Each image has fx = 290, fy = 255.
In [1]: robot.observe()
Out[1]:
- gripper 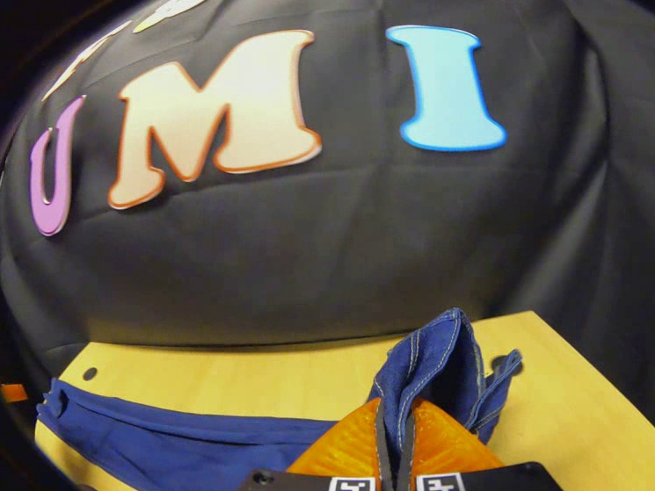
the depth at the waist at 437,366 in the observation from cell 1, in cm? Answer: 11.3
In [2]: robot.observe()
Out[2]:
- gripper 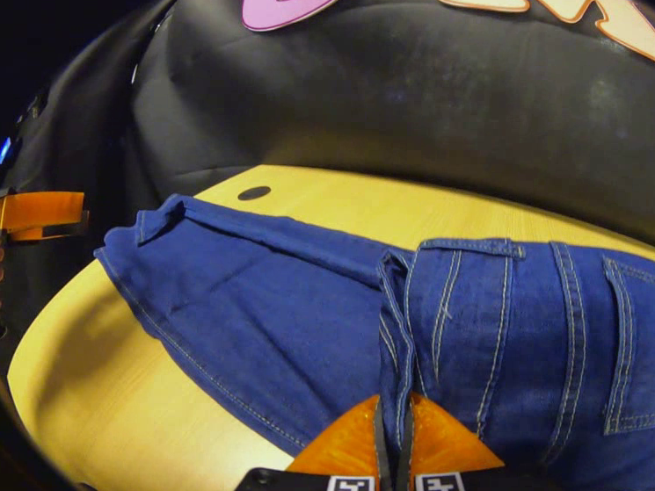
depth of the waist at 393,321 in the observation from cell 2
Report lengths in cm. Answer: 14.1
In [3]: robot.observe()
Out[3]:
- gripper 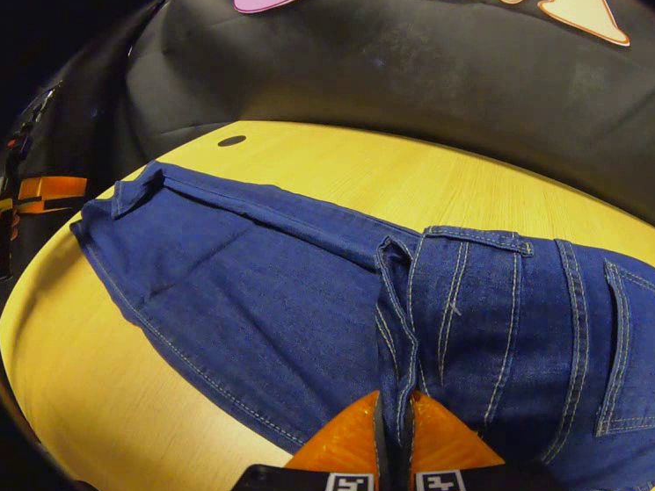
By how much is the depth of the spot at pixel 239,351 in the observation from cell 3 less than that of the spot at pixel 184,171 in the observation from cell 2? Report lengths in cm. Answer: 47.0
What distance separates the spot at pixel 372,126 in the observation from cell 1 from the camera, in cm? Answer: 34.5
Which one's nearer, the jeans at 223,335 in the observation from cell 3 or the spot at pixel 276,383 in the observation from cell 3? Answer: spot at pixel 276,383 in the observation from cell 3
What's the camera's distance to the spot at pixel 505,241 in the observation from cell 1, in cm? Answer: 39.0
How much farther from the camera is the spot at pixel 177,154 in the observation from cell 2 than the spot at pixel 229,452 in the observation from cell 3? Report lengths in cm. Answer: 48.6
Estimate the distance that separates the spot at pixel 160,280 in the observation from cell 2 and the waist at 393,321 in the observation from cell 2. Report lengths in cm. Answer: 23.2
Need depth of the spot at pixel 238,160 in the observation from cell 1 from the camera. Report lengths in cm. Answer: 35.6
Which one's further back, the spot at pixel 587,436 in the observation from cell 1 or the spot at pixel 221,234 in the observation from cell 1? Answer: spot at pixel 221,234 in the observation from cell 1
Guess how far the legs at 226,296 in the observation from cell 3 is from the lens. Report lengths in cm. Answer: 18.7
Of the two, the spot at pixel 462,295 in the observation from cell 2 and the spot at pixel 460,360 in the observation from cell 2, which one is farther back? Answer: spot at pixel 462,295 in the observation from cell 2
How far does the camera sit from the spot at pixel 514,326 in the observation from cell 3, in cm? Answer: 10.1
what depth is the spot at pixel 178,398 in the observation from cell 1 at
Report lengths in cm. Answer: 37.1
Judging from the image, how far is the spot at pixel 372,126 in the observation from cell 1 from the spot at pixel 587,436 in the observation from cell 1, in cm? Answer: 53.5
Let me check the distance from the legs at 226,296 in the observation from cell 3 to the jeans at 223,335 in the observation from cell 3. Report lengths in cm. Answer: 3.4
